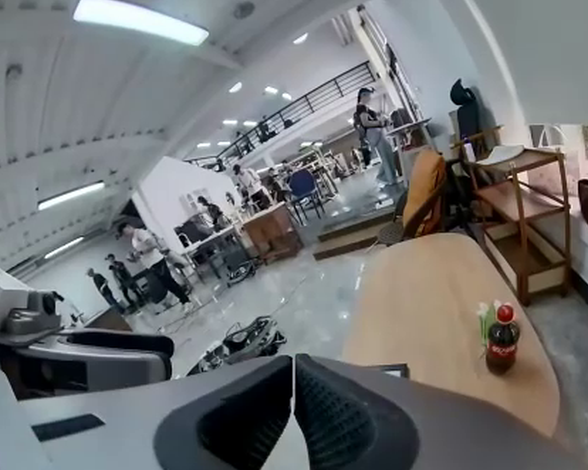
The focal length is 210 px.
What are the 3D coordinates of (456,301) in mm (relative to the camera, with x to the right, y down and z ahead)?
(480, 189, 527)

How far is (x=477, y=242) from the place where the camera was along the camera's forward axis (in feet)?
4.326

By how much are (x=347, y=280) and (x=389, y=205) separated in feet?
4.089

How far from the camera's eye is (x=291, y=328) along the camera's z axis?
61.96 inches

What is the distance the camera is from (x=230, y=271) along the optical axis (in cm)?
365.8

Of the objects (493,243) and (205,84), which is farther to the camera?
(205,84)

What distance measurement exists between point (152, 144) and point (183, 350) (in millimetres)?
3315

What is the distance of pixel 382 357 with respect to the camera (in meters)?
0.494

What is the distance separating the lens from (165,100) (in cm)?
257.6

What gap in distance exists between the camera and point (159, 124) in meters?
3.065

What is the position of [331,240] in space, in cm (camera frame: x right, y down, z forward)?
(47.4, 7.0, 268.8)

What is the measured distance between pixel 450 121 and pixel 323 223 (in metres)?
2.070

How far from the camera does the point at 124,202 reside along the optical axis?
13.700ft

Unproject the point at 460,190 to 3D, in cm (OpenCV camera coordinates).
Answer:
(113.7, -31.9, 125.8)

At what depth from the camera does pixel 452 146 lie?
1200mm

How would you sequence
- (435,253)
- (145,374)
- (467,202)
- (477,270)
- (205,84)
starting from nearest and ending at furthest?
1. (145,374)
2. (477,270)
3. (435,253)
4. (467,202)
5. (205,84)

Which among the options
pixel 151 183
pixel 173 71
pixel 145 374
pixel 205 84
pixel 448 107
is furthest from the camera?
pixel 151 183

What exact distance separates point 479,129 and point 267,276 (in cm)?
273.2

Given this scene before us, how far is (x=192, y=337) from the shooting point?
2.180 meters

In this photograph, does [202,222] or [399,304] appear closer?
[399,304]

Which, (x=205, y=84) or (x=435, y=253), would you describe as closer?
(x=435, y=253)

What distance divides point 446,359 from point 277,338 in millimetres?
1258

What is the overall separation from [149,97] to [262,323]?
10.243 feet
